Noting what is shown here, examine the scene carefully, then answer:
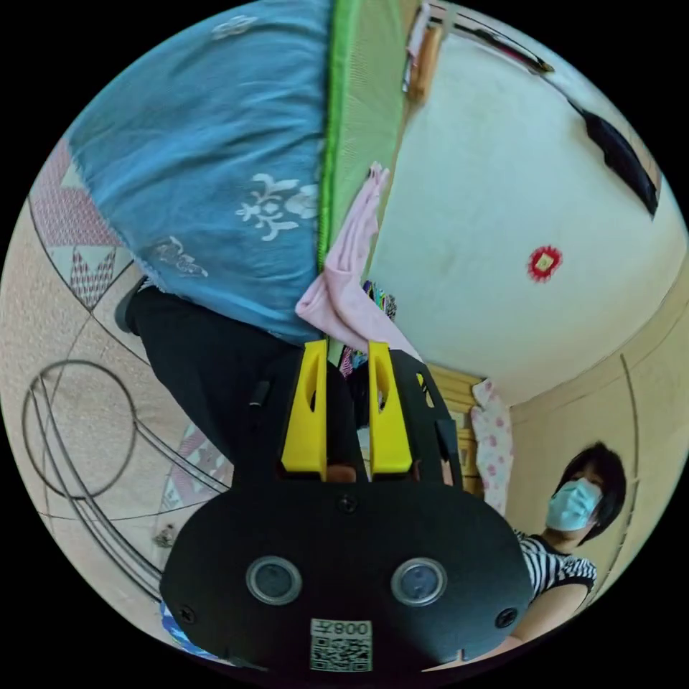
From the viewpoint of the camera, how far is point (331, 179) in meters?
0.177
